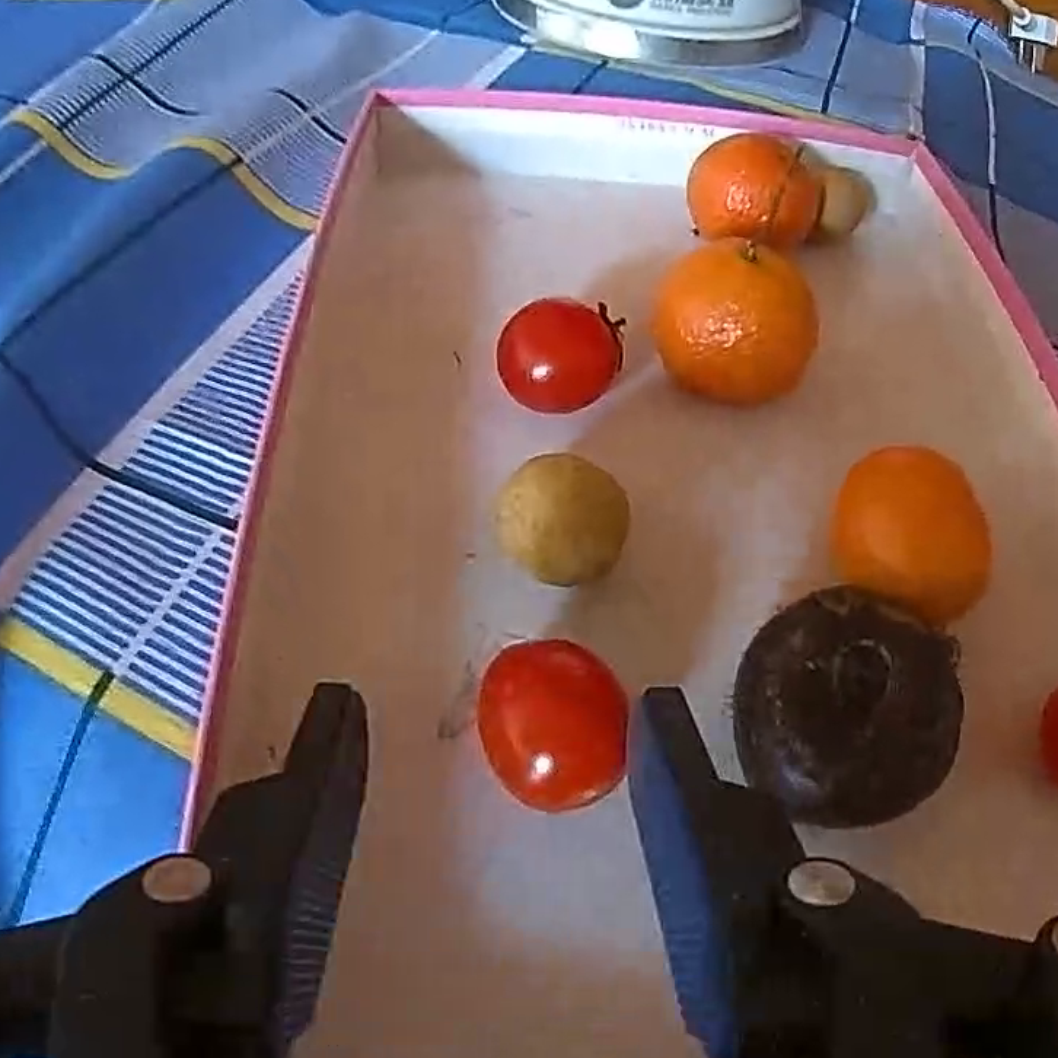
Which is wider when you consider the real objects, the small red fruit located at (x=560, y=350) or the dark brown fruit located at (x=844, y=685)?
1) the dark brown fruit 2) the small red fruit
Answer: 1
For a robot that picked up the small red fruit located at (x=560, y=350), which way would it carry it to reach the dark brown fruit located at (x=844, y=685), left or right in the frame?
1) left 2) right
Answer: 2
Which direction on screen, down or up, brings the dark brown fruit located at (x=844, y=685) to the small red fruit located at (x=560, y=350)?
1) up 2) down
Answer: 1
